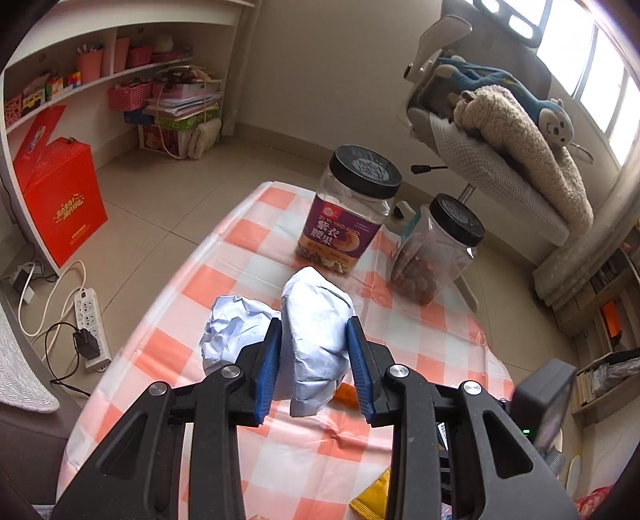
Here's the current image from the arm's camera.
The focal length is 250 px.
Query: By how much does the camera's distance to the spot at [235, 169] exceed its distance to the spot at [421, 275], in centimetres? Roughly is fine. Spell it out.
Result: sixty-two centimetres
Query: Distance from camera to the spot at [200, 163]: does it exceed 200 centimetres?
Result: no
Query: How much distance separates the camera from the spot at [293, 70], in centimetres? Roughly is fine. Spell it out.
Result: eighty-seven centimetres
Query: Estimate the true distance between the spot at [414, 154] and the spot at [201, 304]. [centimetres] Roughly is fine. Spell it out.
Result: one hundred thirteen centimetres
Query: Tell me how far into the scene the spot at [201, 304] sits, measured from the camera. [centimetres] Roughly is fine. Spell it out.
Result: twenty-nine centimetres
